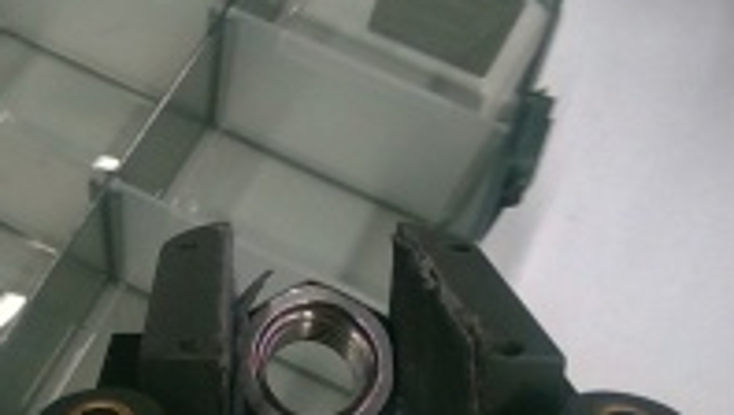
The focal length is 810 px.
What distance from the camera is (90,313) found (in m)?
0.168

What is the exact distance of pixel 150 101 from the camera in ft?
0.666

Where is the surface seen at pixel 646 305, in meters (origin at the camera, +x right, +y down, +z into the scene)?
(0.068, 0.024, 0.209)

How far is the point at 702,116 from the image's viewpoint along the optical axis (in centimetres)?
24.7

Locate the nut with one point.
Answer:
[313,357]

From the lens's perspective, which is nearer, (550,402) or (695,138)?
(550,402)

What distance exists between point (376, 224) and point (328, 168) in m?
0.018

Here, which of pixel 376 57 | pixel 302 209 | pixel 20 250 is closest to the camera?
pixel 20 250

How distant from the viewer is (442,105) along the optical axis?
0.169 metres

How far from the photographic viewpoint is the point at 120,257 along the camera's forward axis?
0.537 ft

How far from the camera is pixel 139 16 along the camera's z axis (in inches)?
7.14

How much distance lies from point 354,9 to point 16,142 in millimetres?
107

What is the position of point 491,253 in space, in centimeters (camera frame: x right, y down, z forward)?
(3.0, 1.2, 20.5)

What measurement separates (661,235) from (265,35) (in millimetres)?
118

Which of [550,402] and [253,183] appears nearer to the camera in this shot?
[550,402]

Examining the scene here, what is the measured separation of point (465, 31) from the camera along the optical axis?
213mm

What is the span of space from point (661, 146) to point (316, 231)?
0.104 metres

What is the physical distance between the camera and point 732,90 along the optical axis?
25.5 cm
